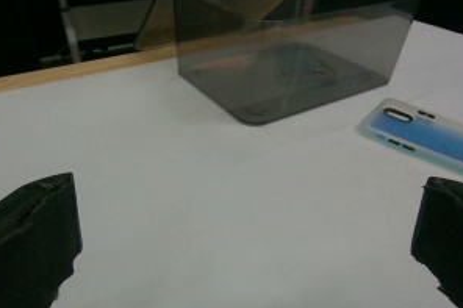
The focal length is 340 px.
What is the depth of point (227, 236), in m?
0.228
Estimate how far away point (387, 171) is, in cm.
28.5
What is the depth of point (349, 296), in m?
0.196
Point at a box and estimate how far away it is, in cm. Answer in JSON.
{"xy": [287, 49], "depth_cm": 29.5}
